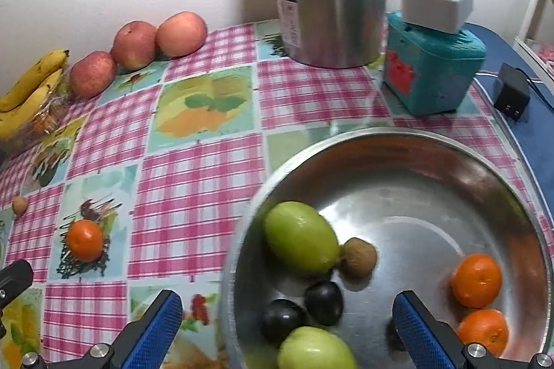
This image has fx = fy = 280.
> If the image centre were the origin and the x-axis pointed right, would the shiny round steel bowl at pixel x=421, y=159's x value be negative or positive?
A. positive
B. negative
A. positive
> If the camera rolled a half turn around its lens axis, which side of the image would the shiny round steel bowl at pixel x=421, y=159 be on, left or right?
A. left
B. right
A. left
